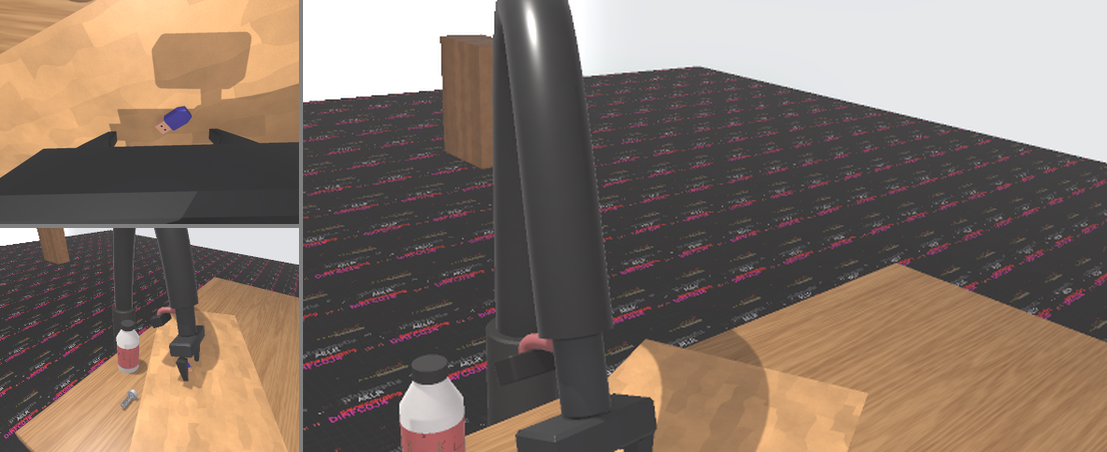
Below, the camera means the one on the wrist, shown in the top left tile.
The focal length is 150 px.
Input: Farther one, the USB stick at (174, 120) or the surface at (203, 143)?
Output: surface at (203, 143)
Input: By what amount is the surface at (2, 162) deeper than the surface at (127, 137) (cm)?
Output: 5.4
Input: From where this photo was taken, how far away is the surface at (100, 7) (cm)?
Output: 9.7
